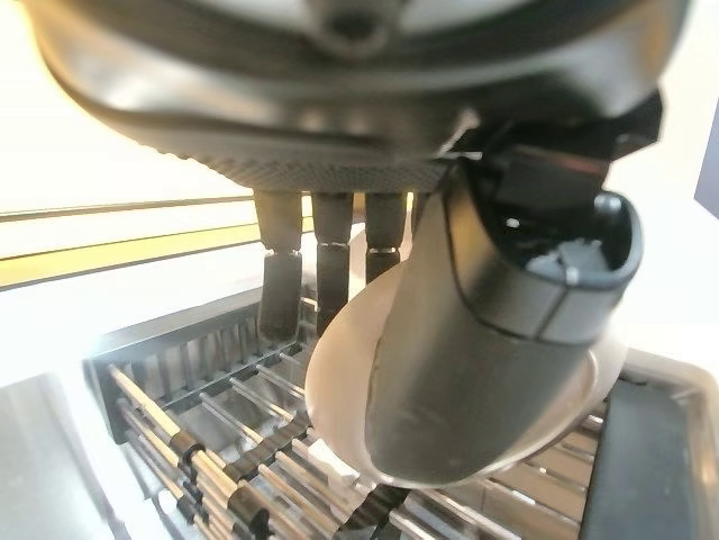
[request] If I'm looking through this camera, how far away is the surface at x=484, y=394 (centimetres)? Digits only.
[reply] 6.9
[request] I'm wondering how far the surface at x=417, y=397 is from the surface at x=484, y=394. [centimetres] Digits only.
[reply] 1.5
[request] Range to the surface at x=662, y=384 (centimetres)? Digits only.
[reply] 18.4
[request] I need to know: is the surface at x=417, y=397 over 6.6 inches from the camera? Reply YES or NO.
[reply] NO
